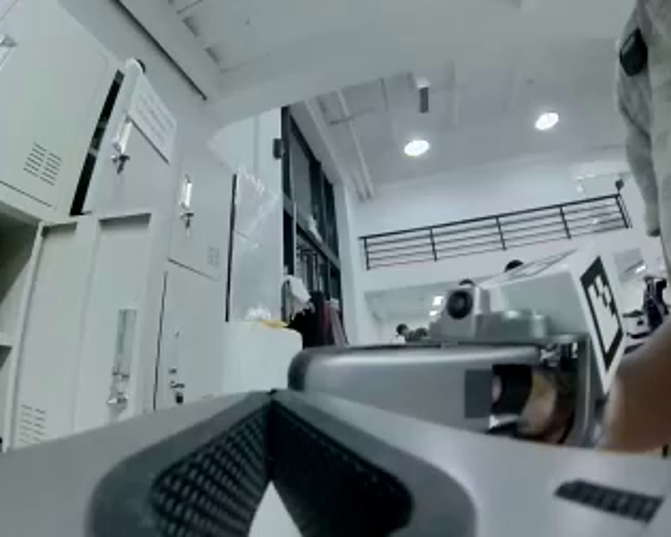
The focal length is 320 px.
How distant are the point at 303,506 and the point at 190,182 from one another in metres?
0.88

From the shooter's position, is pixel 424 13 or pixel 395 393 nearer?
pixel 395 393

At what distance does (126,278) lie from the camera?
372 millimetres

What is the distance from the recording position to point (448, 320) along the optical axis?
0.20m

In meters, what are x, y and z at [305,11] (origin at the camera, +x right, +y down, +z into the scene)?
(-0.102, -1.407, 1.452)

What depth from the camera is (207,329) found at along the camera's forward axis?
82.4 centimetres

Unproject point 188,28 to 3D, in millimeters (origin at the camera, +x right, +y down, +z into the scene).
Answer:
(-787, -1387, 1413)

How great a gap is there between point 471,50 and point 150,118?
192.9 cm

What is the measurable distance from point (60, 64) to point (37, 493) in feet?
2.47

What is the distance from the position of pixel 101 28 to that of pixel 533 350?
5.820 feet

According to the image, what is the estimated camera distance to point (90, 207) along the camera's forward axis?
44.9 centimetres

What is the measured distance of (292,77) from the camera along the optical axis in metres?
1.69

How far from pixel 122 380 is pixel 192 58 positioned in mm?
1880

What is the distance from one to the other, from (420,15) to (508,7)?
520mm

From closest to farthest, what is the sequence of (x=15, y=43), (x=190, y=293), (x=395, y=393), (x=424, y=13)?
(x=395, y=393) → (x=15, y=43) → (x=190, y=293) → (x=424, y=13)

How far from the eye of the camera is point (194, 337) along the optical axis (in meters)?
0.76

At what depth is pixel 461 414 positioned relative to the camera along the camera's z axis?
10.8 cm

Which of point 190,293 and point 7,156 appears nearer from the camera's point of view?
point 7,156

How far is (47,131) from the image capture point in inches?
15.66

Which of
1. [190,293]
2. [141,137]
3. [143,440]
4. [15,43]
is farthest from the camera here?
[190,293]

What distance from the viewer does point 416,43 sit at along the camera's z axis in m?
1.64

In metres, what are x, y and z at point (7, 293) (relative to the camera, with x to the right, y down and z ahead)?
(-0.596, 0.062, 0.404)

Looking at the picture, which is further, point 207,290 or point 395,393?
point 207,290
